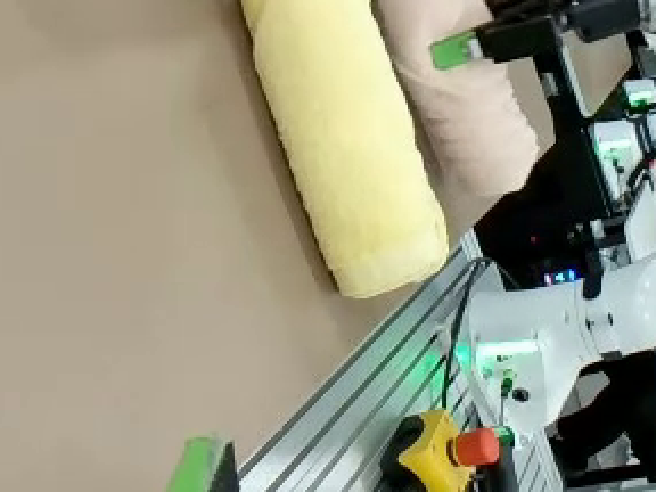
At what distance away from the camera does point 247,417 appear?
42.6 centimetres

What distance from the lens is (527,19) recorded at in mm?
614

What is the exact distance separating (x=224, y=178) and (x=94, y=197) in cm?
10.2

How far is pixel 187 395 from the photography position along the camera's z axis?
1.282 feet

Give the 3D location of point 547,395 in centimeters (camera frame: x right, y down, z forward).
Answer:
(27.4, 19.1, 100.7)

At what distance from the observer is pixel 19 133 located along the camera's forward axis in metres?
0.338

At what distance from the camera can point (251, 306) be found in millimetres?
451

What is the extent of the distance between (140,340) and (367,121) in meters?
0.193

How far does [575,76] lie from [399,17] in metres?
1.386

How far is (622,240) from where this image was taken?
77.65 inches

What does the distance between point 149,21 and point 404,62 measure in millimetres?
258

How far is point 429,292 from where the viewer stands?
98.4 cm

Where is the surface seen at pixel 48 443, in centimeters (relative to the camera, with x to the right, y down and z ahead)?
(-11.4, 7.8, 31.4)

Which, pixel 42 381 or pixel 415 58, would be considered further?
pixel 415 58

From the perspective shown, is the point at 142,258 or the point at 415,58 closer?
the point at 142,258

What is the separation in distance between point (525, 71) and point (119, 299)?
0.826 meters

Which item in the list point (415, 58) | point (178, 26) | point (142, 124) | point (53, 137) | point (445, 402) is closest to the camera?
point (53, 137)

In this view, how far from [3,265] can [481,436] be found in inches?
22.42

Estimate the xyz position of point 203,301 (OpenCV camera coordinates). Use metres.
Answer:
(-0.064, 0.028, 0.418)

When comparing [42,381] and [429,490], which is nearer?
[42,381]

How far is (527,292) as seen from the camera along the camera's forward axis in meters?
1.032

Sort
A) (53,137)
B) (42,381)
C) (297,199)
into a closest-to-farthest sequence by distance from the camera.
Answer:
(42,381) → (53,137) → (297,199)

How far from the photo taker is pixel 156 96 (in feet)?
1.384
